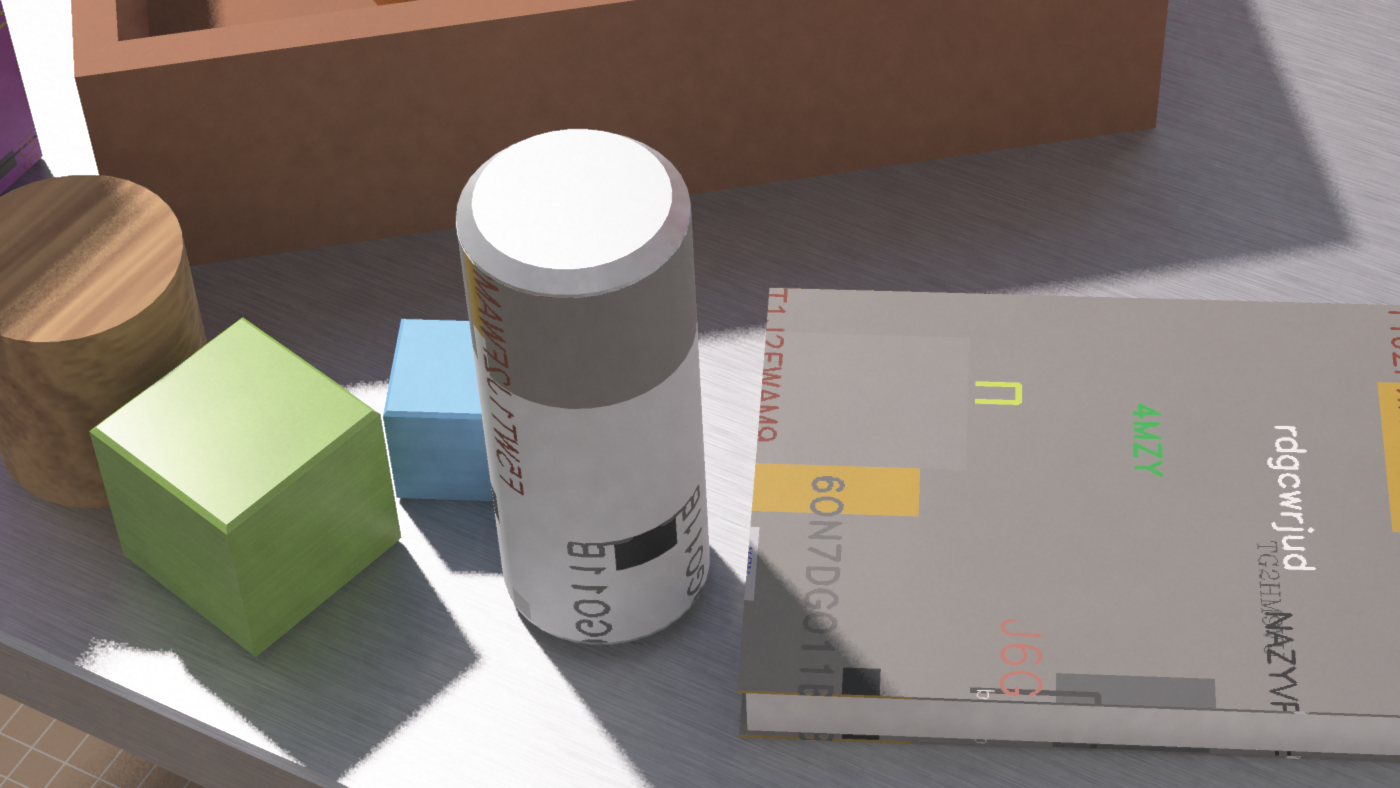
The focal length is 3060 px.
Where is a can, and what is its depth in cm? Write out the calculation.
Location: (589, 381)
Edges: (480, 401), (699, 372)
Size in the image = √((699 - 480)² + (401 - 372)²) = 221 px
Physical size ≈ 5.2 cm
Distance = focal length · physical size / size in the image = 3060 · 5.2 / 221 = 72.0 cm
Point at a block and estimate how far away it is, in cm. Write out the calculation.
Location: (248, 484)
Edges: (164, 376), (338, 589)
Size in the image = √((338 - 164)² + (589 - 376)²) = 275 px
Physical size ≈ 7.0 cm
Distance = focal length · physical size / size in the image = 3060 · 7.0 / 275 = 77.9 cm
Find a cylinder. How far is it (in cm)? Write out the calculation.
Location: (84, 322)
Edges: (103, 176), (103, 507)
Size in the image = 507 - 176 = 331 px
Physical size ≈ 8.7 cm
Distance = focal length · physical size / size in the image = 3060 · 8.7 / 331 = 80.4 cm
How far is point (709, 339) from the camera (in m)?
0.840
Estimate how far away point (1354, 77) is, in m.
0.901
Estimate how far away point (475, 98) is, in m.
0.838
